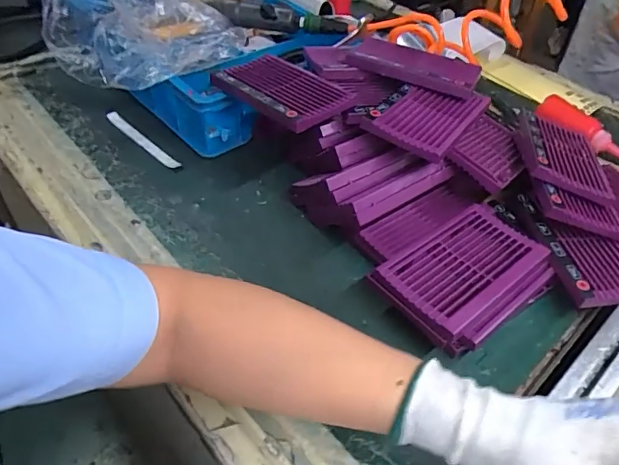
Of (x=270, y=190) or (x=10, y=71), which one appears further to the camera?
(x=10, y=71)

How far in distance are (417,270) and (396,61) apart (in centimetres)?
26.3

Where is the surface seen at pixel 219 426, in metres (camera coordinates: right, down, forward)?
(-0.066, 0.143, 0.367)

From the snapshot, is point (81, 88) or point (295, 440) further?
point (81, 88)

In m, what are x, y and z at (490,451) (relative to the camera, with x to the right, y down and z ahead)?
(0.093, 0.112, 0.249)

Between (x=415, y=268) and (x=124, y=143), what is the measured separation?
1.277 feet

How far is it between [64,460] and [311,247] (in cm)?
87.9

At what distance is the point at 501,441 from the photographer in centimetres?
24.7

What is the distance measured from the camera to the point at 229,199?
1.784ft

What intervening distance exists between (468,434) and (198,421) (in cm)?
20.4

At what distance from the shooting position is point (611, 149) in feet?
2.083

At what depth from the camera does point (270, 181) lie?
56.5cm

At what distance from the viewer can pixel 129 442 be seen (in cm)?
107.4

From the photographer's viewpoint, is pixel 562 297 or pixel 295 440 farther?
pixel 562 297

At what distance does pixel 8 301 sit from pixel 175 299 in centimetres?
9.7

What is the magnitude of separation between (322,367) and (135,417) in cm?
94.0

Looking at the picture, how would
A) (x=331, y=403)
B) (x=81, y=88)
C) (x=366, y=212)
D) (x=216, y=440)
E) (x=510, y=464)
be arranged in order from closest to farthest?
(x=510, y=464) < (x=331, y=403) < (x=216, y=440) < (x=366, y=212) < (x=81, y=88)

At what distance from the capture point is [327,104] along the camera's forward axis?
0.496m

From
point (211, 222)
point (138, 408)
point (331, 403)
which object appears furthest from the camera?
point (138, 408)

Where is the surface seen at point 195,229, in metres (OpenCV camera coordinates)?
(-0.118, -0.004, 0.506)

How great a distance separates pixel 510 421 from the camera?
25.2cm

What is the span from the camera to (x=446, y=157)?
0.490 meters

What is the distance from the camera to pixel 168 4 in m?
0.607
